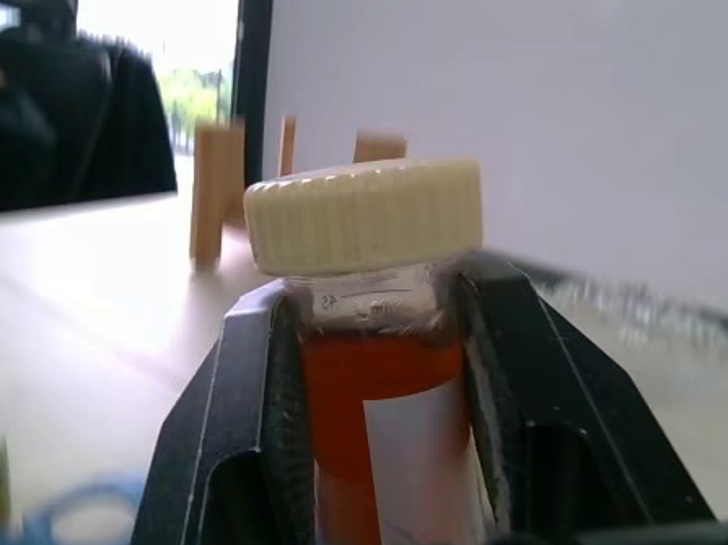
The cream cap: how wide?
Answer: 1.3 cm.
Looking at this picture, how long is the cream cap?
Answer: 3.0 cm.
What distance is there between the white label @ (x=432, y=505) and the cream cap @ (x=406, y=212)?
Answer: 4.3 cm.
